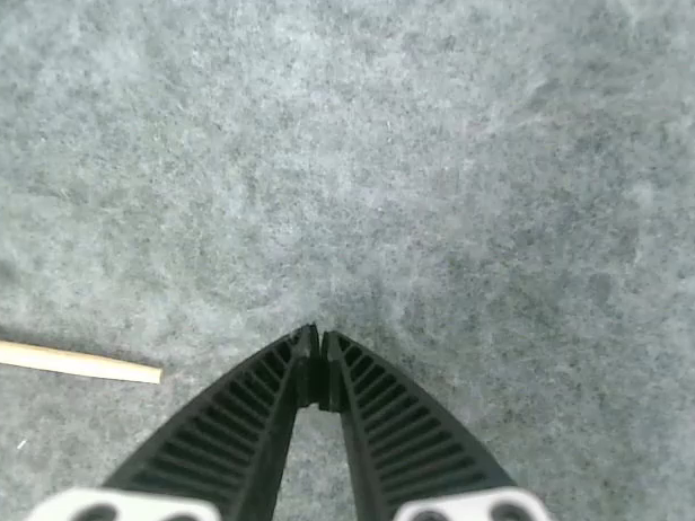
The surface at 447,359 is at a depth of 13.6 centimeters.
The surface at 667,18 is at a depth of 14.1 centimeters.
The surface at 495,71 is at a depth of 14.2 centimeters.
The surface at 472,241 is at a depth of 13.8 centimeters.
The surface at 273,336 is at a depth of 13.9 centimeters.
